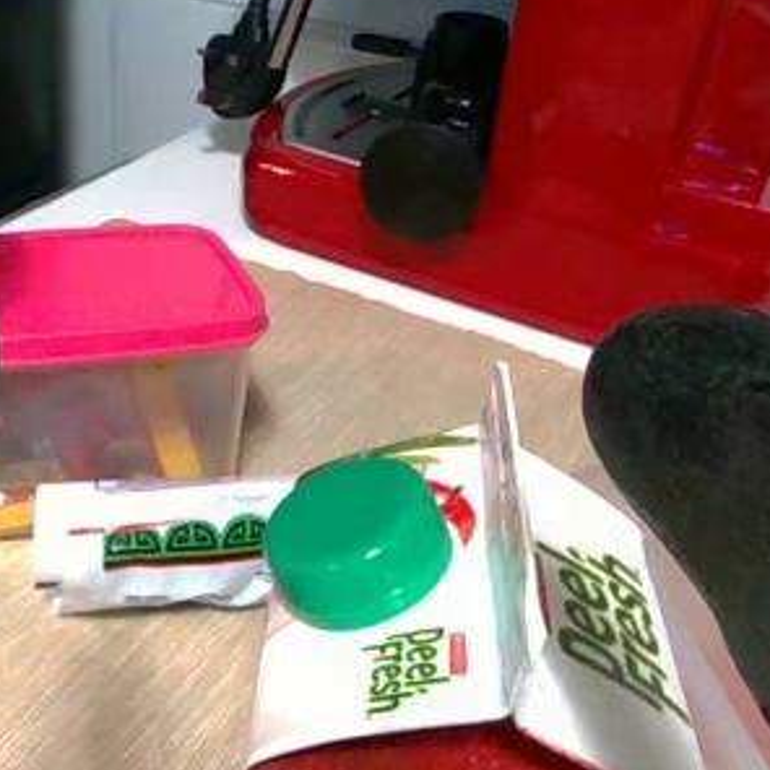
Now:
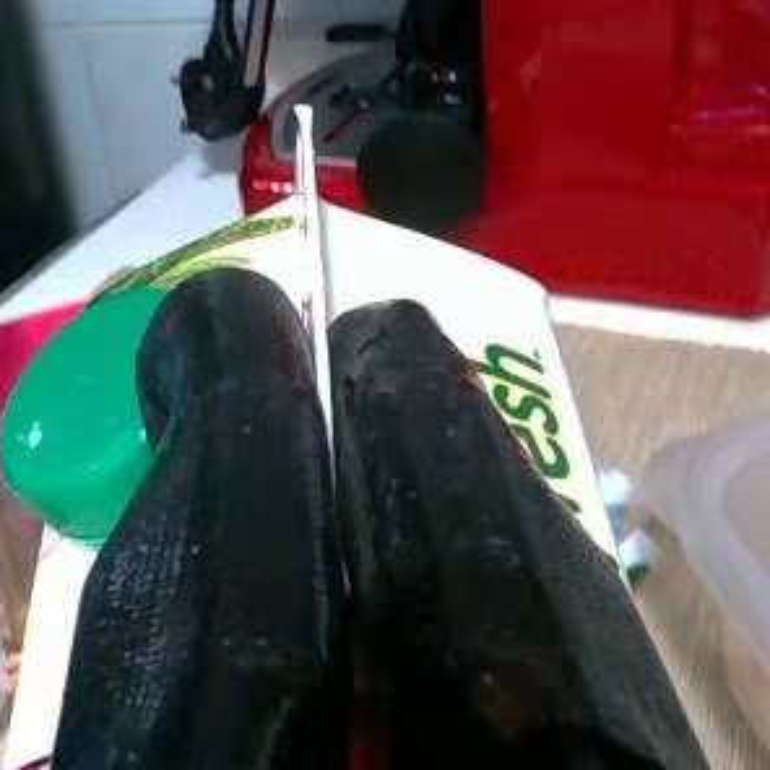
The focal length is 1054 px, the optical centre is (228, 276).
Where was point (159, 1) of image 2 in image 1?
out of view
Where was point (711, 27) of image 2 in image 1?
[718, 100]
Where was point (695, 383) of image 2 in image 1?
hidden
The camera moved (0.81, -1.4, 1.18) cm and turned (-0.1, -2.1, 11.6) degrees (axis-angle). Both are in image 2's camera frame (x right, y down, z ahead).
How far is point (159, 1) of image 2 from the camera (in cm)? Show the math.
In image 1: out of view, so can't triangulate
Depth ~ 65.1 cm
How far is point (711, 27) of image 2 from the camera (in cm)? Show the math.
In image 1: (718, 100)
Lens distortion: small
With the camera's turn undone = (718, 100) rotated by (0.1, 2.1, -11.6) degrees = (719, -6)
Parallax in y = -6 - 27 = -33 px
Pixels from centre = -6 - 276 = -282 px
Depth = (focal length * move down - pixels from centre * move ahead) / parallax = (1054 * (-1.4) - (-282) * 1.18) / (-33) = (-1475.6 - (-332.76)) / (-33) = -1142.84 / (-33) = 34.6 cm
